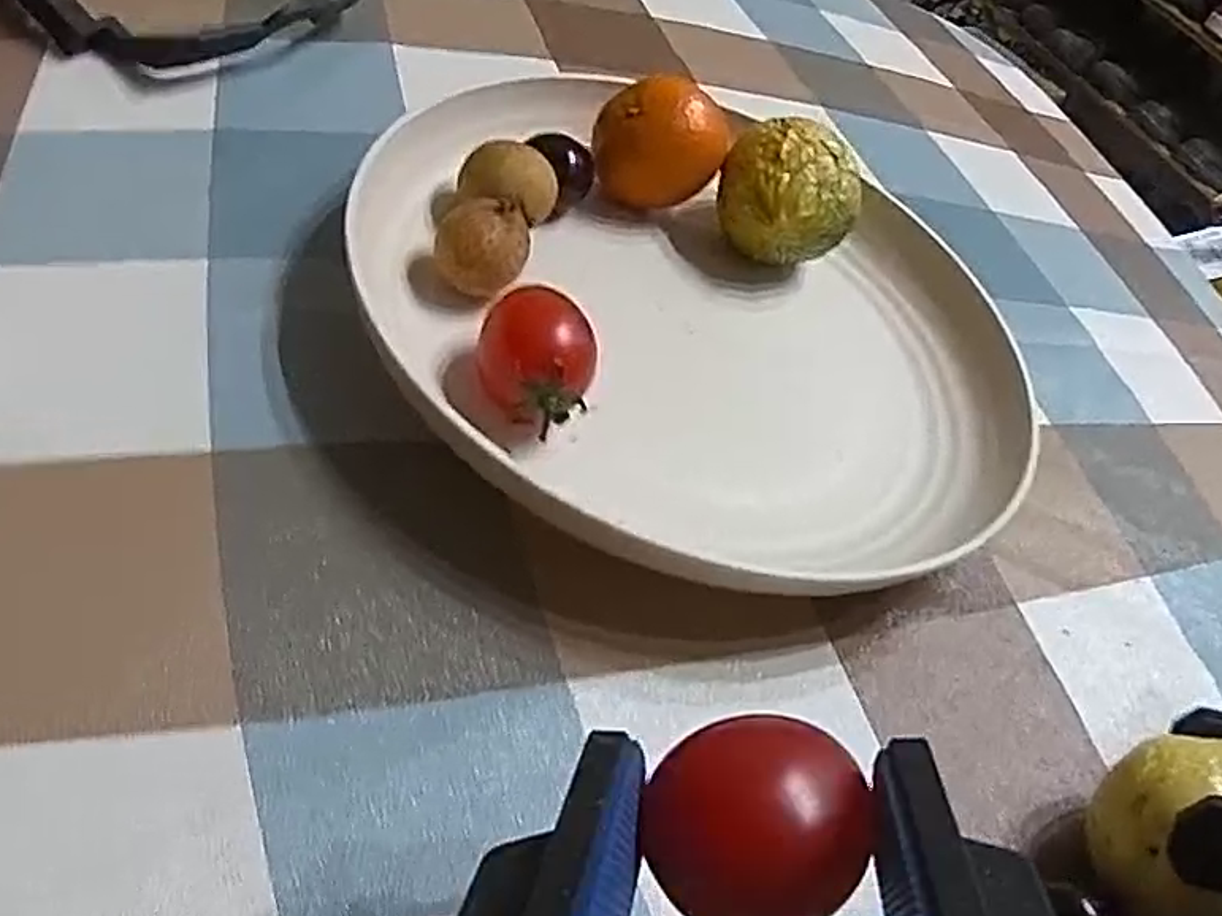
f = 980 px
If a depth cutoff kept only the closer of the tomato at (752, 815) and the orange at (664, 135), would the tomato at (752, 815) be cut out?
no
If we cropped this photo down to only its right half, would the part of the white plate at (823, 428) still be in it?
yes
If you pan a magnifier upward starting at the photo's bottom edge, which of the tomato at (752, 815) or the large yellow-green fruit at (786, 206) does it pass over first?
the tomato
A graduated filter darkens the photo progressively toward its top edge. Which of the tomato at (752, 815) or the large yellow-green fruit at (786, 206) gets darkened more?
the large yellow-green fruit
